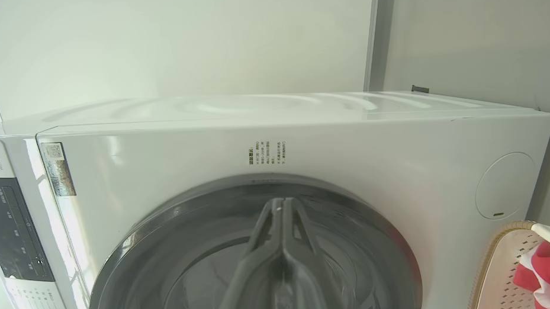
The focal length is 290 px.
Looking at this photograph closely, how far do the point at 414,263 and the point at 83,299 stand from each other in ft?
1.69

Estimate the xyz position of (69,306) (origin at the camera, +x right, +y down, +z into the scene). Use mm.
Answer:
(-321, 236, 438)

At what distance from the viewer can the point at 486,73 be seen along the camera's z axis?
59.2cm

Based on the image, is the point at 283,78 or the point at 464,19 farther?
the point at 283,78

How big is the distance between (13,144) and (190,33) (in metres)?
0.66

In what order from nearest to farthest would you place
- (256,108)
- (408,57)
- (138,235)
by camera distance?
(138,235) < (256,108) < (408,57)

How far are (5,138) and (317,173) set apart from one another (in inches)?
15.55

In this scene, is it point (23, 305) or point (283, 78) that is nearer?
point (23, 305)

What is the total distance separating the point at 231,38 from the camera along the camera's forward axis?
0.95m

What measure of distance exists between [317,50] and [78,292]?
887 millimetres

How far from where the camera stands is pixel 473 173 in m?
0.42

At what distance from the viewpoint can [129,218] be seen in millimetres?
394

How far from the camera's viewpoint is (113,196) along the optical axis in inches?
15.19

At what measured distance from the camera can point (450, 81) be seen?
0.71 metres

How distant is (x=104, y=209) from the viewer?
0.39m

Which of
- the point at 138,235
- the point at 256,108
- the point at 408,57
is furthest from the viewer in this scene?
the point at 408,57

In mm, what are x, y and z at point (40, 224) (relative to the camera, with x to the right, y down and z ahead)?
(-321, 95, 404)

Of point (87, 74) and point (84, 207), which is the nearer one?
point (84, 207)

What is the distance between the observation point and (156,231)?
1.231ft

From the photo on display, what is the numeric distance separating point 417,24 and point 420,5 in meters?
0.05

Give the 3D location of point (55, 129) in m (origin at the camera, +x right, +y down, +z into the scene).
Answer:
(-0.281, -0.031, 0.398)

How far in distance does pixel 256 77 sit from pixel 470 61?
60.0 centimetres

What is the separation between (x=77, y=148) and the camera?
0.37 meters
